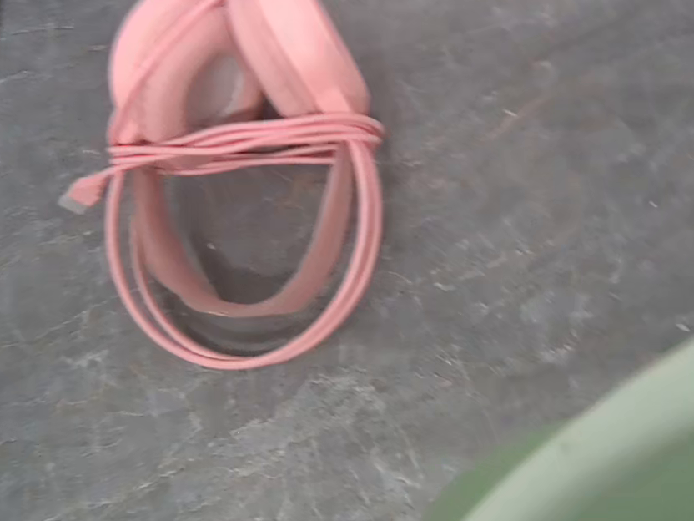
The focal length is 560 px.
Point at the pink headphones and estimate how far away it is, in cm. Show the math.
Pixel: (184, 128)
Edges: (119, 31), (368, 116)
Span in pixels = sqrt((368 - 119)**2 + (116 - 31)**2) = 263 px
Real span ~ 14.7 cm
Depth = focal length * real span / span in pixels = 560 * 14.7 / 263 = 31.3 cm
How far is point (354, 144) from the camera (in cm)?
32.5
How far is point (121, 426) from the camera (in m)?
0.370
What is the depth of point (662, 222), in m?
0.338
